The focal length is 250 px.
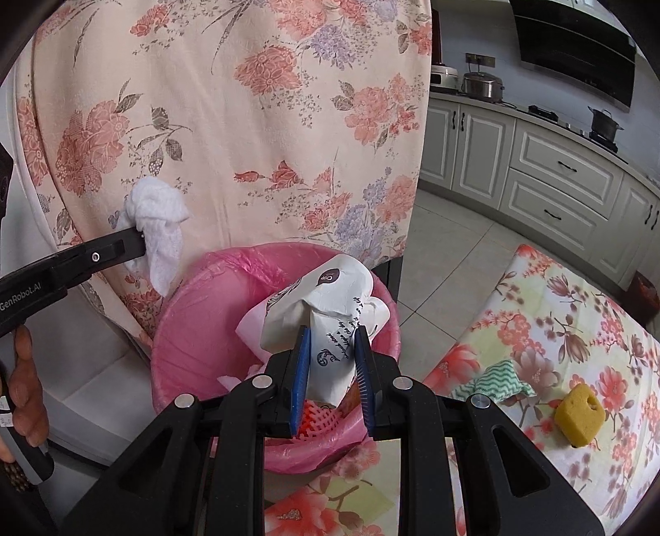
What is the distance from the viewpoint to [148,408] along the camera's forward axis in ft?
0.972

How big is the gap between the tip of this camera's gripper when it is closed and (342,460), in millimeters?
144

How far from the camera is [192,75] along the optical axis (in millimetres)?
192

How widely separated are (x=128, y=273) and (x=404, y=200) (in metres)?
0.559

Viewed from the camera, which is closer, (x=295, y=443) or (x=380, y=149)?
(x=295, y=443)

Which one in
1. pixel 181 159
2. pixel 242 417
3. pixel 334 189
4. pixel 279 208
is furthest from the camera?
pixel 334 189

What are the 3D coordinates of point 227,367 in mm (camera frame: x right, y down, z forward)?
(-144, 131, 312)

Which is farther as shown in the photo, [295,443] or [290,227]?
[290,227]

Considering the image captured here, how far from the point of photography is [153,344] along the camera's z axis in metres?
0.196

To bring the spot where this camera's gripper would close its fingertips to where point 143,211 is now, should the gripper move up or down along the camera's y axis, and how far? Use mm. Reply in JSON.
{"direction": "up", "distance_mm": 70}

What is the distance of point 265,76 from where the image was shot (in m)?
0.237

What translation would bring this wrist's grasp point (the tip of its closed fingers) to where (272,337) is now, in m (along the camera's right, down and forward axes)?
(-0.033, -0.002, 0.001)

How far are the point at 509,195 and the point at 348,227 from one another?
4.593ft

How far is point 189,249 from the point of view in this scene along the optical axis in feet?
0.994

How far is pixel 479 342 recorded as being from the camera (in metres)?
0.252

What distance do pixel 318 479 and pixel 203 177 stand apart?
354 millimetres

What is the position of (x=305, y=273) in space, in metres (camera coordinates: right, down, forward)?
(-0.032, 0.001, 0.308)

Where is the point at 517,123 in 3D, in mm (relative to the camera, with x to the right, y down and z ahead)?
(1061, -850, 972)

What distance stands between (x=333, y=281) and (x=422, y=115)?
51.1 centimetres

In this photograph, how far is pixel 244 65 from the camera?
0.219m

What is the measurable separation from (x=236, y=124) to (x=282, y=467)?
0.356 meters

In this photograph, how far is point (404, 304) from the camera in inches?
42.01

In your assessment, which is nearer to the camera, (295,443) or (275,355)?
(275,355)

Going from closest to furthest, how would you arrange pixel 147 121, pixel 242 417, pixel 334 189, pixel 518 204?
pixel 242 417 < pixel 147 121 < pixel 334 189 < pixel 518 204

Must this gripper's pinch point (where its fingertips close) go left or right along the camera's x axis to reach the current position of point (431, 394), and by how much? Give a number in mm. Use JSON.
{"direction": "right", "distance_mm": 31}

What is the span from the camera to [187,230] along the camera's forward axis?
0.291 metres

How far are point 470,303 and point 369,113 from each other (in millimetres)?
953
